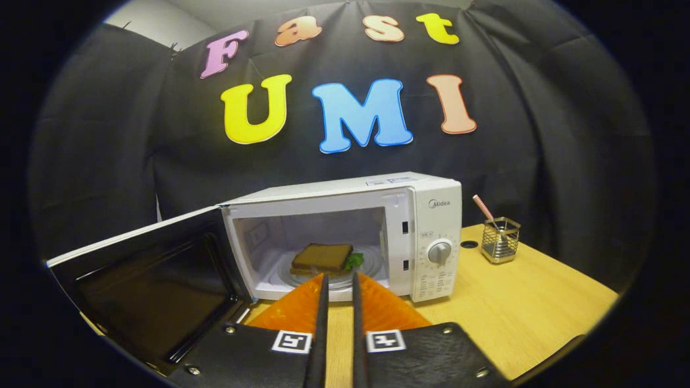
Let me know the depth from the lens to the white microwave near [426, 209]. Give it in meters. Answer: The camera's distance to the white microwave near [426, 209] comes out to 0.284 metres.
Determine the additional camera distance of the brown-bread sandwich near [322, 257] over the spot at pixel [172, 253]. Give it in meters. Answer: Taking the spot at pixel [172, 253] as the reference, the brown-bread sandwich near [322, 257] is farther away by 0.258 metres.
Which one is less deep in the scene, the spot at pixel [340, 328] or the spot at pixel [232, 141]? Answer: Of the spot at pixel [232, 141] and the spot at pixel [340, 328], the one nearer the lens is the spot at pixel [340, 328].
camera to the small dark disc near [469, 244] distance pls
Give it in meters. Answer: From the viewpoint of this photo, the small dark disc near [469, 244] is 0.541 metres away.
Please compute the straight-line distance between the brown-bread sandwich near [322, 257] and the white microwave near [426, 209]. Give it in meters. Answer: From the brown-bread sandwich near [322, 257] to the white microwave near [426, 209] it is 0.264 metres.
